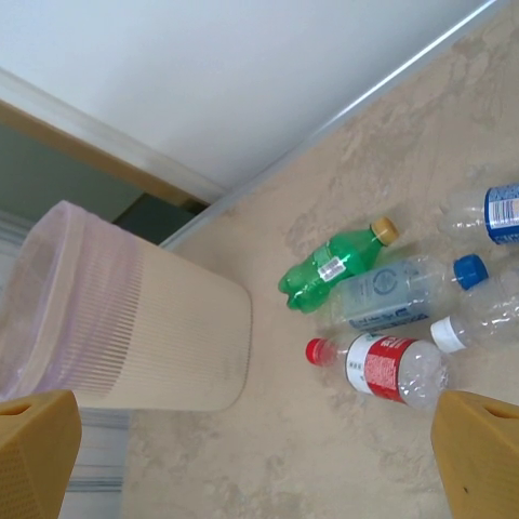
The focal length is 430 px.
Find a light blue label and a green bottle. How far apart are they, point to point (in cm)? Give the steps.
Light blue label: pixel (513, 221), depth ≈ 36.2 cm
Green bottle: pixel (349, 254), depth ≈ 48.6 cm
Difference in the image plane ≈ 11.6 cm
Depth difference = 48.6 - 36.2 = 12.4 cm
Distance = √(difference in the image plane² + depth difference²) = √(11.6² + 12.4²) = 17.0 cm
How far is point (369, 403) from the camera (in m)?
0.465
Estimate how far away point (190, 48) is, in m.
0.643
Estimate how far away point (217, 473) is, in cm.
60.4
